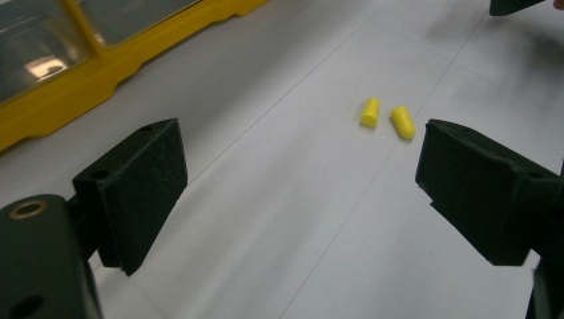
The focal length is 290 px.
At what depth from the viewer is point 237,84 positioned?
0.230 meters

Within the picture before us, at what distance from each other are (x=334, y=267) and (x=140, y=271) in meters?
0.106

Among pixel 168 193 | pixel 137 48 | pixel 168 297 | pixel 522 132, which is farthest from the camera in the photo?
pixel 522 132

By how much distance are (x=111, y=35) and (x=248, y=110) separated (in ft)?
0.352

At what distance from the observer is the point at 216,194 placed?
0.180 m

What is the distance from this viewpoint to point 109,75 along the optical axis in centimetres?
20.3

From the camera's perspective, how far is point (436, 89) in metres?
0.250

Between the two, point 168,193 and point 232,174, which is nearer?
point 168,193

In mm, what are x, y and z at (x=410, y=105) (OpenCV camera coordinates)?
(105, -45, 236)

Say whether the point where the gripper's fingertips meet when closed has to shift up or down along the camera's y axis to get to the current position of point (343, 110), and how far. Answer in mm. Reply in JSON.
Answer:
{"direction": "up", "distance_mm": 34}

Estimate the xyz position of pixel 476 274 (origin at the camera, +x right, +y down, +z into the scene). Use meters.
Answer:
(0.115, 0.068, 0.169)

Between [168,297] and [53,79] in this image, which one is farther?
[53,79]

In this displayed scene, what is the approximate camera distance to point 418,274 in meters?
0.166

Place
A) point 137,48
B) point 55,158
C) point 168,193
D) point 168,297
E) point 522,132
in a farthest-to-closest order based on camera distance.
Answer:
point 522,132 → point 137,48 → point 55,158 → point 168,297 → point 168,193

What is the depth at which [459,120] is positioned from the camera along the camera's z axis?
0.765ft

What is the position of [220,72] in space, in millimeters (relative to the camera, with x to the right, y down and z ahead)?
(-51, -71, 235)

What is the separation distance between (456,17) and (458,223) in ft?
1.058

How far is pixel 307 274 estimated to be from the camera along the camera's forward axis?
0.160 metres

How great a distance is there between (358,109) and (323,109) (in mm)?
28

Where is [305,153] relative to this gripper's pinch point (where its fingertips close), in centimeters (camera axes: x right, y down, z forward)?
(1.1, 0.0, 9.4)

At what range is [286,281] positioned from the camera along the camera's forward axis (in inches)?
6.19

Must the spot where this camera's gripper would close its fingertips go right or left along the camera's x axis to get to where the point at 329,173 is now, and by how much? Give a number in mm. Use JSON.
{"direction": "right", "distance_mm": 27}

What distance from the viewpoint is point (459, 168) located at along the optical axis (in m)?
0.081

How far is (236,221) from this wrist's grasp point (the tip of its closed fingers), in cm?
8.3
